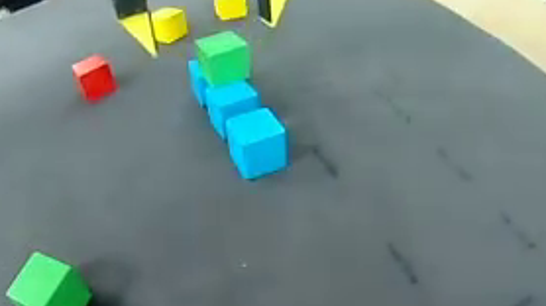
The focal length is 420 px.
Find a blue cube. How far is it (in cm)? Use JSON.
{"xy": [256, 136], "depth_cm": 25.1}
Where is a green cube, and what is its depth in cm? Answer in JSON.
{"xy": [50, 293], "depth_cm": 18.5}
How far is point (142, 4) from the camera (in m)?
0.23
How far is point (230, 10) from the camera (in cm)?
43.7
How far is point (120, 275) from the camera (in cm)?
22.5
